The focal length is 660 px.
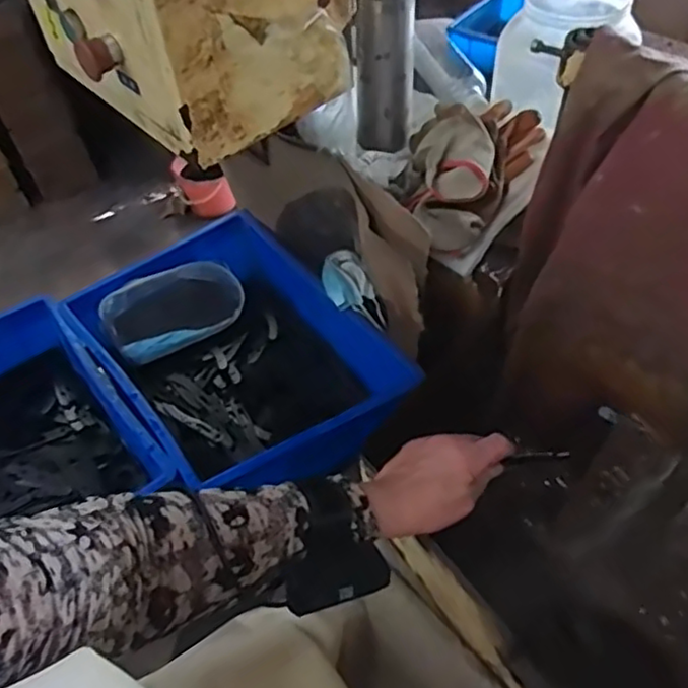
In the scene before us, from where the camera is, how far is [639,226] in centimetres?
55.2

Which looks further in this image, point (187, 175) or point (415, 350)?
point (187, 175)

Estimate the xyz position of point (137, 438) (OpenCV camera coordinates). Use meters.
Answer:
(-0.231, 0.106, 0.739)

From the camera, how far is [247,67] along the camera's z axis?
1.912 ft

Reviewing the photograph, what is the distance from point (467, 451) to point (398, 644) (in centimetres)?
23.7

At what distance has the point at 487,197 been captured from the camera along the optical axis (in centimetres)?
71.2

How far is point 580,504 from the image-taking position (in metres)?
0.666

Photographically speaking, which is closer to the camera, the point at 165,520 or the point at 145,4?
the point at 165,520

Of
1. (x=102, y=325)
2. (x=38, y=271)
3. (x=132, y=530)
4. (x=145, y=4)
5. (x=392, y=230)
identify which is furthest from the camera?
(x=38, y=271)

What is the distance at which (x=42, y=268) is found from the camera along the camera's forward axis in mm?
2080

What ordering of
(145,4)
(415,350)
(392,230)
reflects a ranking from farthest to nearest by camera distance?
1. (415,350)
2. (392,230)
3. (145,4)

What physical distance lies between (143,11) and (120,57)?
10.5 centimetres

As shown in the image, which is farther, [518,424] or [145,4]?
[518,424]

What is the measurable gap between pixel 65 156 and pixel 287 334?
156.5 cm

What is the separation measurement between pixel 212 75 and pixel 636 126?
1.188 ft

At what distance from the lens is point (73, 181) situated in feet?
7.169

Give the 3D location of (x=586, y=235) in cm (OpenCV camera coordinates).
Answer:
(21.2, -9.5, 57.8)

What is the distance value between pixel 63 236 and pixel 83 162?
0.829ft

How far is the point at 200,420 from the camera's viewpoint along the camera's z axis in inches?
34.27

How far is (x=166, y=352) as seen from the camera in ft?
3.052

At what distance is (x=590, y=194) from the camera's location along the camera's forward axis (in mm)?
577

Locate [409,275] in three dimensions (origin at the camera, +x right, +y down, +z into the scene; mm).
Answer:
(68, -71, 680)

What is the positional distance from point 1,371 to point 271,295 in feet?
1.299
